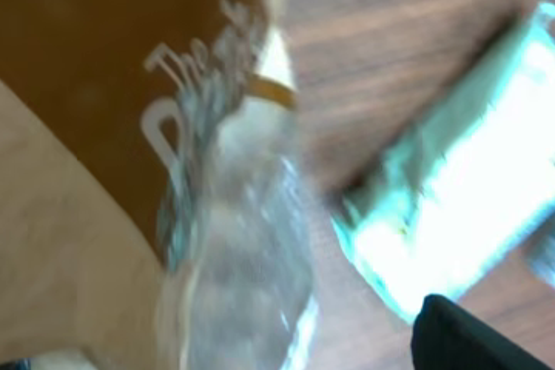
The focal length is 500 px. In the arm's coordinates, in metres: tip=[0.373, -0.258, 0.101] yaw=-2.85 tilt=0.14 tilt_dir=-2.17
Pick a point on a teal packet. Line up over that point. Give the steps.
Teal packet: at (511, 142)
Where the gripper would land: (194, 129)
Gap right in the image ≈ 0.116 m
Gap up in the image ≈ 0.001 m
Image right, in the arm's axes = (cos(yaw), sin(yaw)) = (cos(-2.85), sin(-2.85)) = (-0.958, -0.287)
Image up, in the arm's axes = (-sin(yaw), cos(yaw)) = (0.287, -0.958)
Move = gap right × image right + gap up × image up = 0.116 × (-0.958, -0.287) + 0.001 × (0.287, -0.958) = (-0.111, -0.034) m
Goal = tip + move = (0.373, -0.258) + (-0.111, -0.034) = (0.262, -0.292) m
Distance to move = √((-0.111)² + (-0.034)²) = 0.116 m
Already lined up (within 0.02 m)? 0.116 ≥ 0.02, so no
